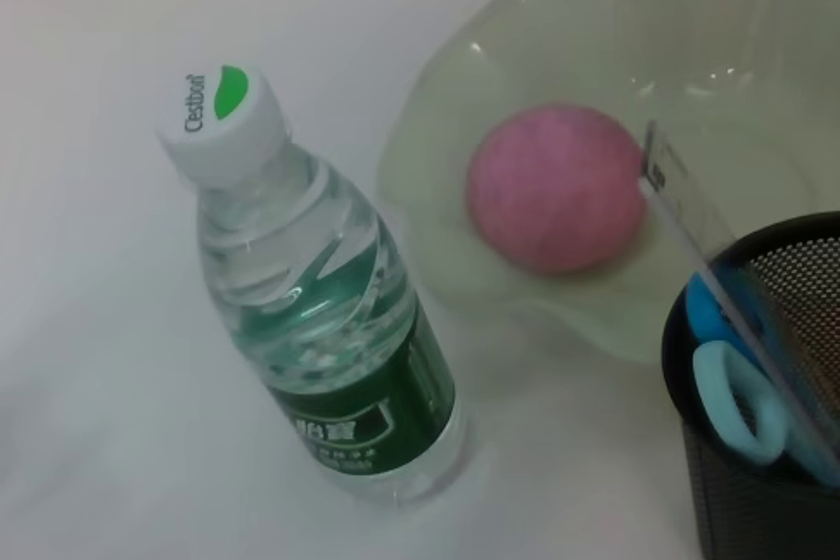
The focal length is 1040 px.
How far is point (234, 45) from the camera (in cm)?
60.5
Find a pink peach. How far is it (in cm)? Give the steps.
Location: (559, 185)
Edges: (546, 106), (563, 275)
Apparent size = √((563 − 546)² + (275 − 106)²) = 170 px
Real size ≈ 6.3 cm
Distance from the camera = focal length × real size ÷ apparent size = 1040 × 6.3 ÷ 170 = 38.5 cm
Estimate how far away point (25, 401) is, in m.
0.493
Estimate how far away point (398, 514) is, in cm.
38.4
